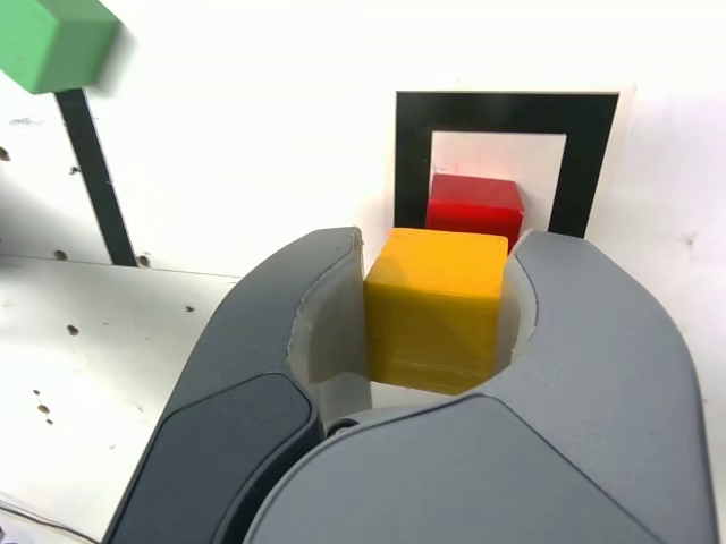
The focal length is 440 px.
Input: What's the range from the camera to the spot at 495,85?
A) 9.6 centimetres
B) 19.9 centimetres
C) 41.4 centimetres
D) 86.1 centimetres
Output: B)
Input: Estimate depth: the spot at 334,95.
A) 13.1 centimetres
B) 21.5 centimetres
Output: B)
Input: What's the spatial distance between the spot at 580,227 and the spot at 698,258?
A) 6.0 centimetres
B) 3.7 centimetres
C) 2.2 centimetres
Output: A)
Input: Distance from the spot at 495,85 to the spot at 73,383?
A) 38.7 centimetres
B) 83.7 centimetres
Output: A)
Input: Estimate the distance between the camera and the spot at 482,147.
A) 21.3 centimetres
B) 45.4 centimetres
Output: A)
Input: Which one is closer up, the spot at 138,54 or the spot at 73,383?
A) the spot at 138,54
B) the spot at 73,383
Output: A)
